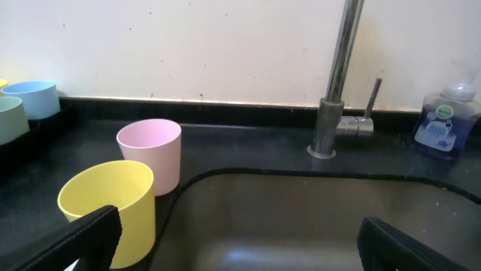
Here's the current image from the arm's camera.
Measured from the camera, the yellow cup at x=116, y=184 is 0.258 m away.
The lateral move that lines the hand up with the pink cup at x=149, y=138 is 0.125 m left.
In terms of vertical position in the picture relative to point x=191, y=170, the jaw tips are further down.
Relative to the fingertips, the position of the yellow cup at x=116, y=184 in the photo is higher.
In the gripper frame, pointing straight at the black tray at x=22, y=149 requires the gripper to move down.
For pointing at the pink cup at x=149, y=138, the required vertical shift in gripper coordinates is down.
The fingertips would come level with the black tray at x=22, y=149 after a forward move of 0.243 m.
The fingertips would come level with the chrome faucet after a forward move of 0.277 m.
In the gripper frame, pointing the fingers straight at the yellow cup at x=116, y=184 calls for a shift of 0.132 m left and 0.088 m down.
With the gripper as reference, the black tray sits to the left.
